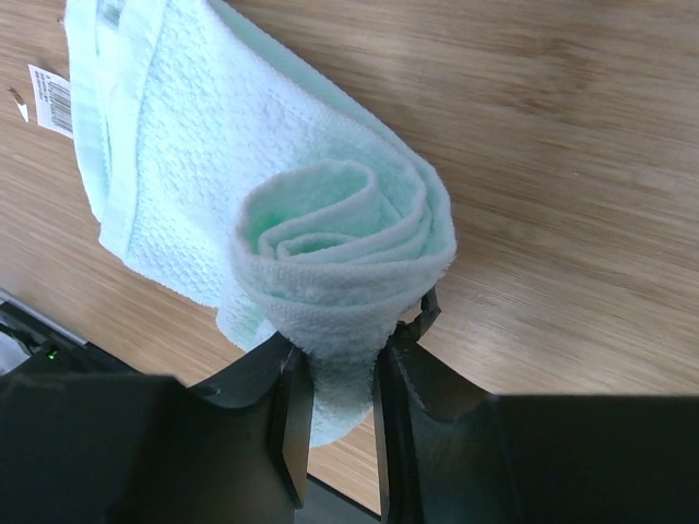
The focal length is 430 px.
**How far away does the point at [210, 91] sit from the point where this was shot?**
~12.9 cm

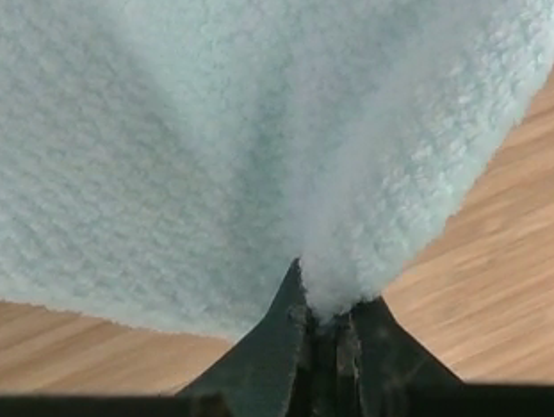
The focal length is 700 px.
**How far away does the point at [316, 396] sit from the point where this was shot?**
~8.0 cm

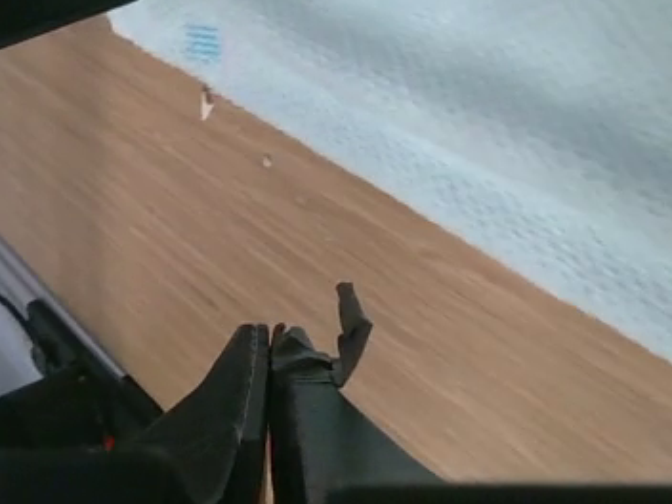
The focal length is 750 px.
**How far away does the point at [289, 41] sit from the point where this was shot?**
~29.5 cm

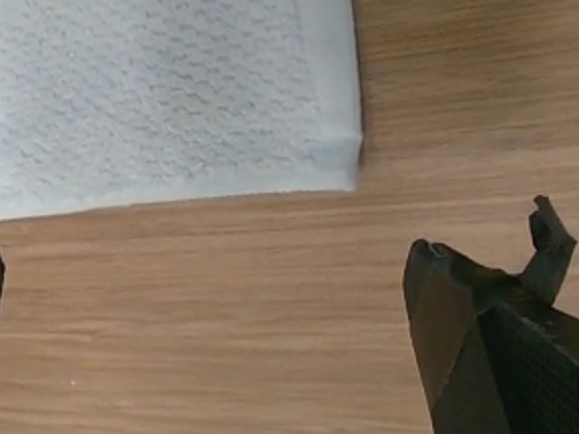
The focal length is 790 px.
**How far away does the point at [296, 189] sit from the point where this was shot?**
~20.8 cm

